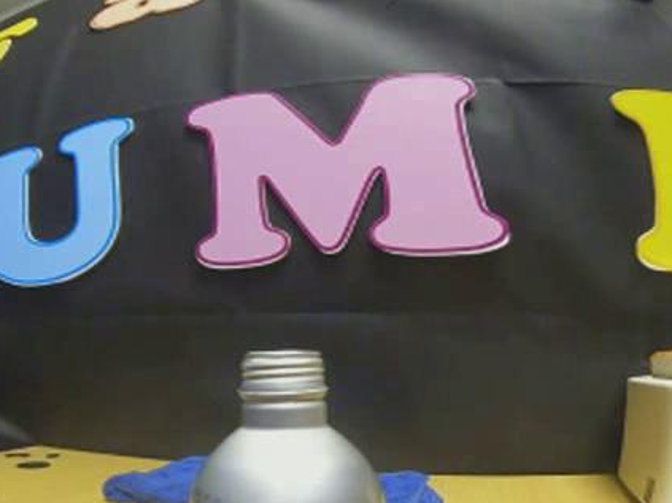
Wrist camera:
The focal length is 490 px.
From the camera's viewpoint, the farther of the spot at pixel (243, 176) and the spot at pixel (560, 287) is the spot at pixel (243, 176).
The image puts the spot at pixel (483, 124) at a depth of 602 millimeters.
Given the spot at pixel (127, 257) and the spot at pixel (478, 284), the farther one from the lens is the spot at pixel (127, 257).
